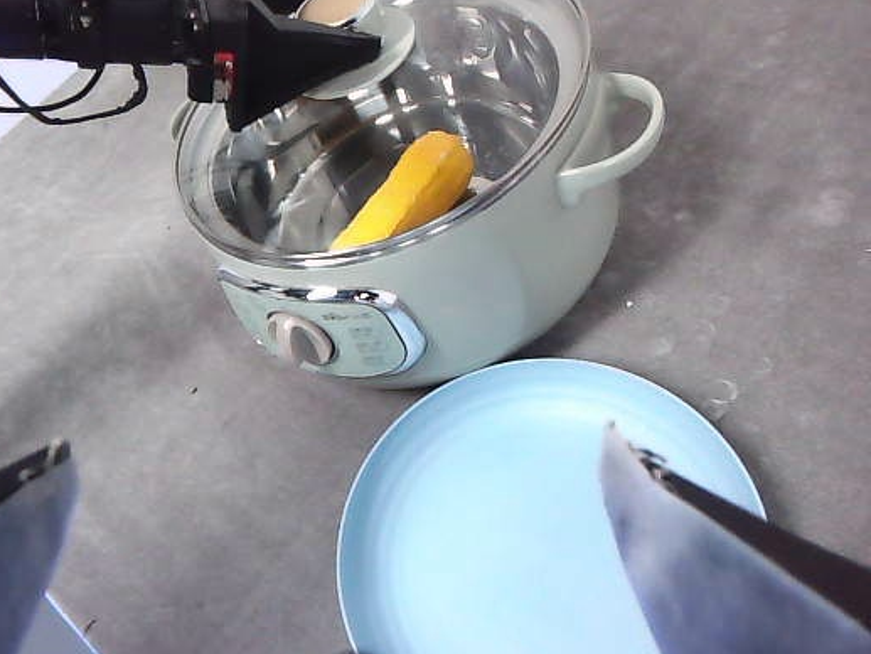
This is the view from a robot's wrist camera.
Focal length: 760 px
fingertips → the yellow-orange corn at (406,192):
33.5 centimeters
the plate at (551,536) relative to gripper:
Right by 10.1 centimeters; down by 16.5 centimeters; forward by 20.5 centimeters
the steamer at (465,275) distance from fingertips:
25.5 centimeters
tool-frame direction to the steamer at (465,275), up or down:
Down
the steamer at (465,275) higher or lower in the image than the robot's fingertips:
Higher
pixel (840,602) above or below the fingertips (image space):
Below
